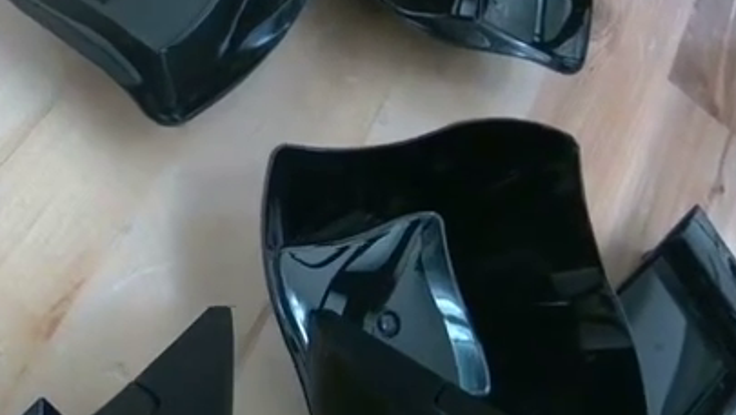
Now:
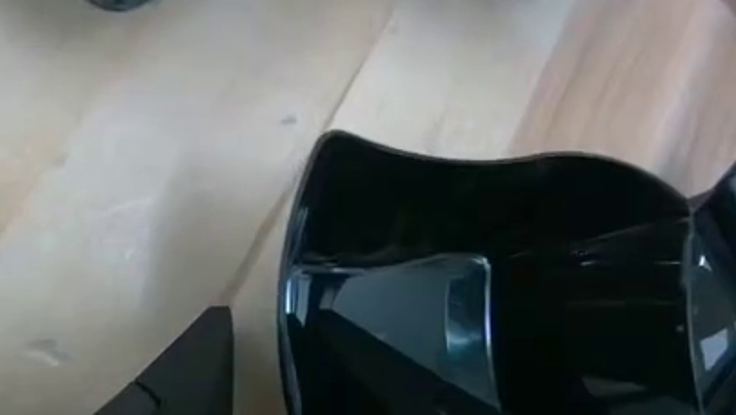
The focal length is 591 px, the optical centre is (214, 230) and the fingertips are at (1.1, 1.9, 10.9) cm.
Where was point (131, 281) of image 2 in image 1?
[180, 318]
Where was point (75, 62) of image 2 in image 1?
[138, 159]
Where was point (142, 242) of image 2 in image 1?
[188, 289]
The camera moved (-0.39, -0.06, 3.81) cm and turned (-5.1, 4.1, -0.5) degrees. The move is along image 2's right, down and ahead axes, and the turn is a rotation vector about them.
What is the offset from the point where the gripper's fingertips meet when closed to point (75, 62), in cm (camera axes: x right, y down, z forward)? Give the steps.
Same point in image 1: (138, 159)
Lens distortion: small
Corrected for the turn = (138, 159) rotated by (5.1, -4.1, 0.5) degrees = (94, 103)
Shift in y = 103 - 62 = 41 px
Pixels from centre = 103 - 230 = -127 px
Depth = (focal length * move down - pixels from centre * move ahead) / shift = (591 * (-0.06) - (-127) * 3.81) / 41 = (-35.46 - (-483.87)) / 41 = 448.41 / 41 = 10.9 cm
Right of the camera = (x - centre x) * depth / focal length = (75 - 214) * 10.9 / 591 = -2.6 cm
Down from the camera = (y - centre y) * depth / focal length = (62 - 230) * 10.9 / 591 = -3.1 cm
Offset = (right, down, depth) - fingertips = (-2.6, -3.1, 10.9) - (1.1, 1.9, 10.9) = (-3.7, -5.0, 0.0) cm
Between the fingers? no
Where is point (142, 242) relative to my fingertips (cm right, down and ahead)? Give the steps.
Same point in image 1: (188, 289)
Lens distortion: small
Corrected for the turn = (188, 289) rotated by (5.1, -4.1, 0.5) degrees = (145, 236)
Shift in y = 236 - 242 = -6 px, too small to triangulate
Estimated depth ~ 11.8 cm
Right of the camera = (x - centre x) * depth / focal length = (142 - 214) * 11.8 / 591 = -1.4 cm
Down from the camera = (y - centre y) * depth / focal length = (242 - 230) * 11.8 / 591 = 0.2 cm
Offset = (right, down, depth) - fingertips = (-1.4, 0.2, 11.8) - (1.1, 1.9, 10.9) = (-2.5, -1.7, 0.9) cm
Between the fingers? maybe
